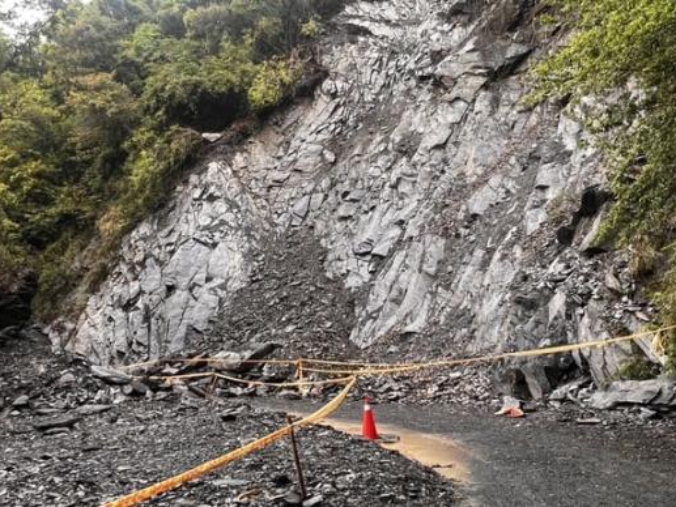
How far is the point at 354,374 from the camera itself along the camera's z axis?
12.2 m

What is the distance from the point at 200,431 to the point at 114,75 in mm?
17625

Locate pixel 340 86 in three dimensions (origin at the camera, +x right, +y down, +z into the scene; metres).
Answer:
(0.10, -5.64, 20.63)

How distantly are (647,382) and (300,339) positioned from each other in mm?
8410

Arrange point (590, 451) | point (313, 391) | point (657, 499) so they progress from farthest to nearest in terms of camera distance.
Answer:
point (313, 391), point (590, 451), point (657, 499)

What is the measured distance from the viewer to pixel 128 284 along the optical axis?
1779cm

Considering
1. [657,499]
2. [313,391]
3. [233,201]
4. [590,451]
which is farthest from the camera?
[233,201]

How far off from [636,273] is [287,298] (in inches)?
362

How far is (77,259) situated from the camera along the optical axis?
788 inches

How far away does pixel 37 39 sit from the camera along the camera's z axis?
1731 centimetres

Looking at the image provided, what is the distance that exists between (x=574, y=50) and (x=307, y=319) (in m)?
9.78

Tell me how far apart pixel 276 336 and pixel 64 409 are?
5511mm

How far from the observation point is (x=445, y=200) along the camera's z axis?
15.6 meters

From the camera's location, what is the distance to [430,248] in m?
14.7

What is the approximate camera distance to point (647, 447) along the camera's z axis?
6362 millimetres

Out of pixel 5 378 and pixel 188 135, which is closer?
pixel 5 378

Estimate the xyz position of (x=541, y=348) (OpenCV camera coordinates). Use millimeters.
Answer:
(3351, 1557, 9909)

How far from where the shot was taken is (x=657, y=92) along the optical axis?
7104 mm

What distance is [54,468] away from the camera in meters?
6.32

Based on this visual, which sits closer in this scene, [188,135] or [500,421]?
[500,421]

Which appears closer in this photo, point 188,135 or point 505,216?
point 505,216

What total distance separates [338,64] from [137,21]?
929 centimetres

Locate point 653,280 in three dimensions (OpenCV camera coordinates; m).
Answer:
(4.77, 0.41, 9.07)
